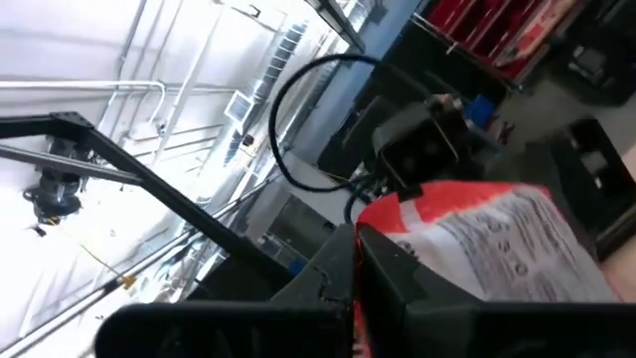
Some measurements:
Prompt: Find the distance between the surface at (143, 85) and the camera.
Response: 2.66 m

Prompt: quick q: the surface at (28, 241) farther from cam than the surface at (424, 79)? Answer yes or no.
Response: No

Prompt: What's the depth to the surface at (54, 74)?
Response: 2.01 m

Prompt: Which would the camera see as farther away: the surface at (43, 181) or the surface at (539, 105)?
Response: The surface at (539, 105)

